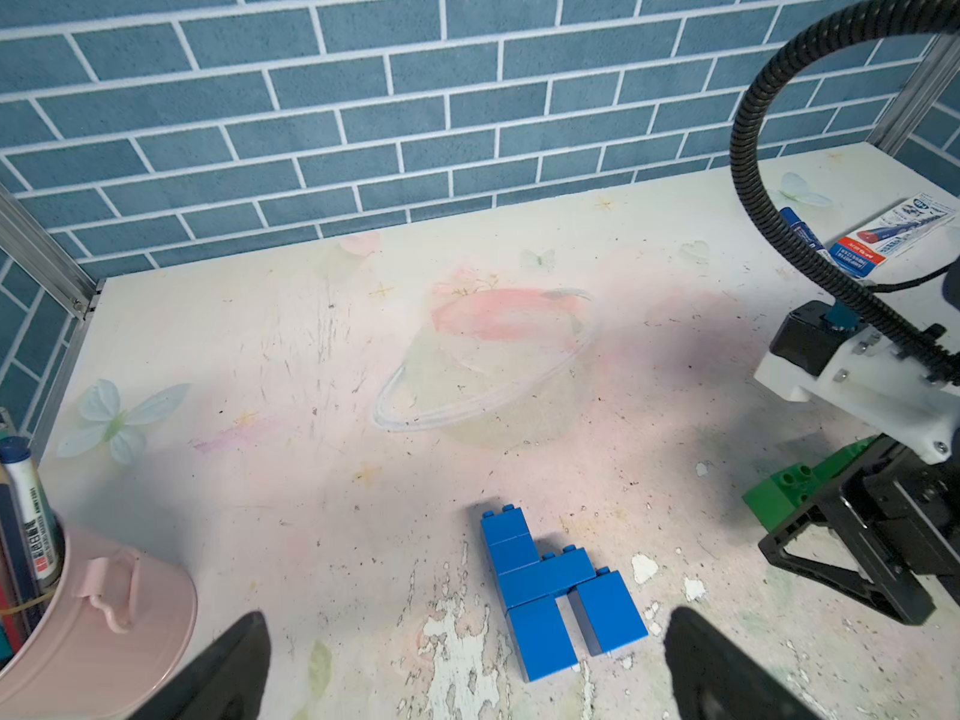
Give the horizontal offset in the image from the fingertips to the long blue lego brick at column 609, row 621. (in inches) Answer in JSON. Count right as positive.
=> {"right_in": 3.6}
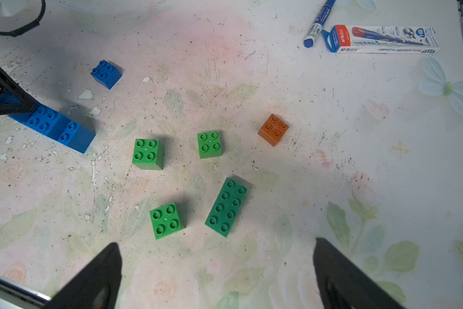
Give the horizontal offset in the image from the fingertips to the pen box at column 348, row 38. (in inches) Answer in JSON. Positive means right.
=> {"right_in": 9.3}
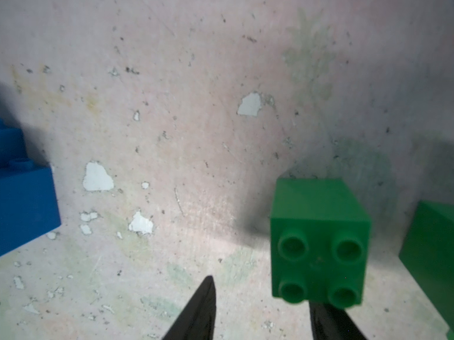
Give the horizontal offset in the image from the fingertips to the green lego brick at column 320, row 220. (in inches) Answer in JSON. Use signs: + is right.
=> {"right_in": 0.7}
